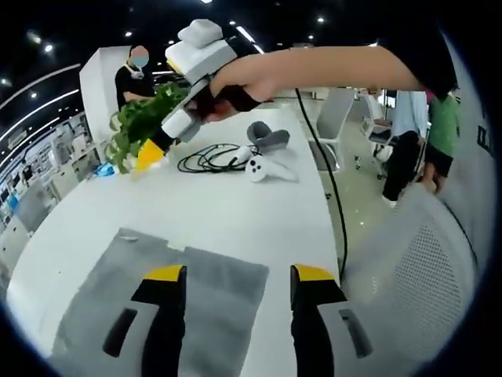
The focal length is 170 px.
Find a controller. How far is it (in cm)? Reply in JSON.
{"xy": [260, 168], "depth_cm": 41.1}
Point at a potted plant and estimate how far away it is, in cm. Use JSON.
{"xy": [138, 119], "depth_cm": 41.7}
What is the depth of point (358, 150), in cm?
247.8
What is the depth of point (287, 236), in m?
0.28
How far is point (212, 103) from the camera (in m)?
0.17
